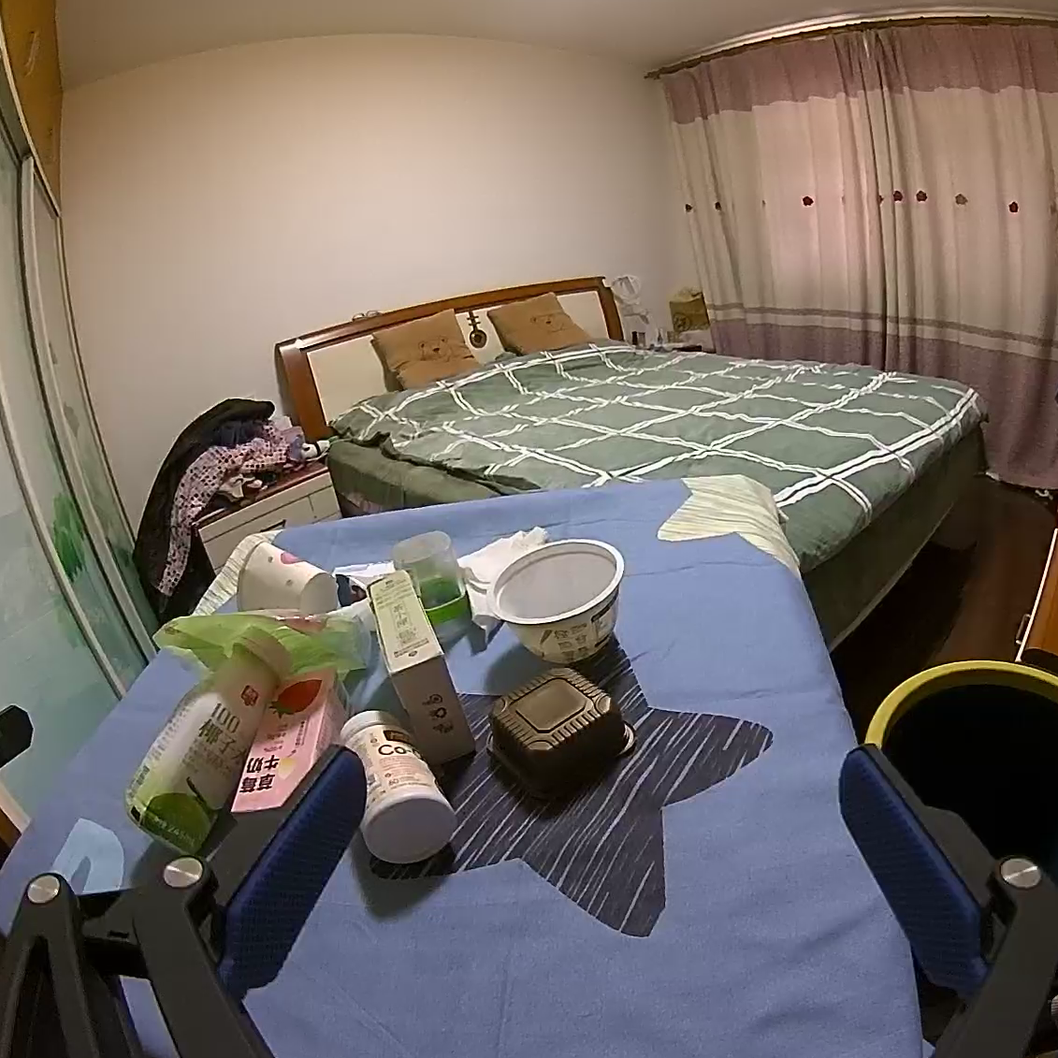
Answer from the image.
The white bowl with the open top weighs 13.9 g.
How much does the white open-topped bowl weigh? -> The white bowl weighs 13.9 g.
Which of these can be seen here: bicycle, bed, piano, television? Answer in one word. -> Bed
Estimate the dark box at (556,742)'s real width, not how big it looks in the image. Report lengths in cm. -> 7.4 cm
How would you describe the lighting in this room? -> Warm, fairly dim indoor light
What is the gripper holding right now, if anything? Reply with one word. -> Nothing
